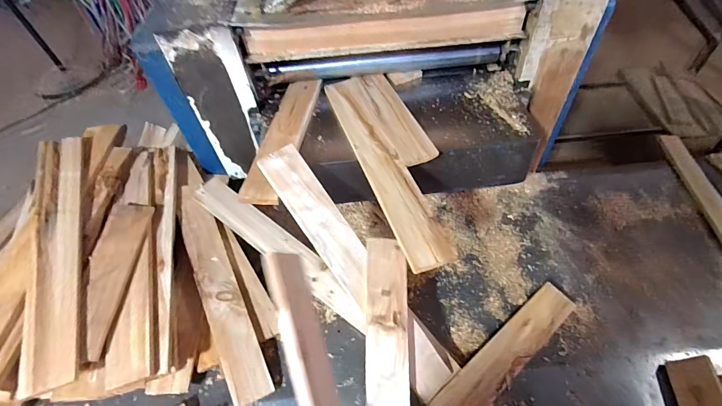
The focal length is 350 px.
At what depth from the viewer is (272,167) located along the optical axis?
0.57 meters

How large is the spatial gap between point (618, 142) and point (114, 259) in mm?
2086

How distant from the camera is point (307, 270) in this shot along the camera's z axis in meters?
0.73

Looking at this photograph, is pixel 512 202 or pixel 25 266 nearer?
pixel 25 266

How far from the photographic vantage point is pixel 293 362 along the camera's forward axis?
44.1 centimetres

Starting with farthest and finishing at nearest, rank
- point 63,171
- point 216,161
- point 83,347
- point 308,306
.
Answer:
point 216,161 > point 63,171 > point 83,347 > point 308,306

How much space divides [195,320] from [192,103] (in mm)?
426

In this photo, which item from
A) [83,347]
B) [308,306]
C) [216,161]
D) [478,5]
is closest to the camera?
[308,306]

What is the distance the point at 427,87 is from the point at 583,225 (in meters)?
0.50

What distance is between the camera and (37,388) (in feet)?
1.73

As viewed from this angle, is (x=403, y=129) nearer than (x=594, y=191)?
Yes

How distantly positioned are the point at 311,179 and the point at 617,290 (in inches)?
26.24

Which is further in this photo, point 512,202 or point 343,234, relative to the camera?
point 512,202

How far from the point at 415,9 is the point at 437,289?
0.55 metres

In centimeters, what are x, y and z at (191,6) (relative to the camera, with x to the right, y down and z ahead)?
(-31.0, -36.1, 67.6)

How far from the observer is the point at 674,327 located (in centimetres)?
65.5

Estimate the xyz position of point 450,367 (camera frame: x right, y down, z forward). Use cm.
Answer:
(15.9, 29.0, 60.8)

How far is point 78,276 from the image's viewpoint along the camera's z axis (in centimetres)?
62.6

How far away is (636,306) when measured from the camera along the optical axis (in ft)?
2.24

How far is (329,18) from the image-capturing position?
63.2 cm

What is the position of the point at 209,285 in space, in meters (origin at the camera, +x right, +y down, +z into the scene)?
(-0.295, 0.161, 0.704)

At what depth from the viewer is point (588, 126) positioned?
1.86 metres

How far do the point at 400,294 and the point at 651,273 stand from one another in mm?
586
